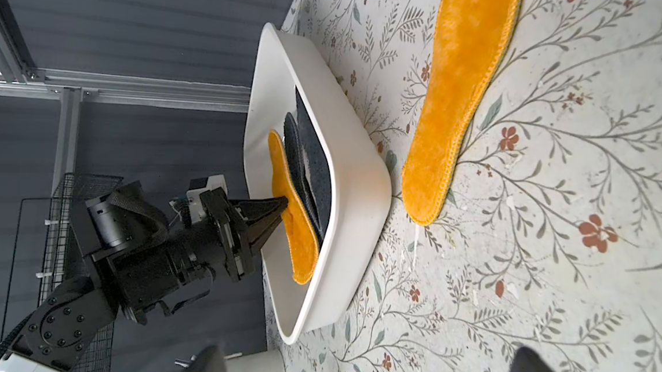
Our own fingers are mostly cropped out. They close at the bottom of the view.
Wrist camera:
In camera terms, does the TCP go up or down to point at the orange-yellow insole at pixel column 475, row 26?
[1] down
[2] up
[2] up
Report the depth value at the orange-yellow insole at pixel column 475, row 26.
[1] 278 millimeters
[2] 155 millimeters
[1] 278 millimeters
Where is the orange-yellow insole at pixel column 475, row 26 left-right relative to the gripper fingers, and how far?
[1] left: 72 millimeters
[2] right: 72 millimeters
[2] right: 72 millimeters
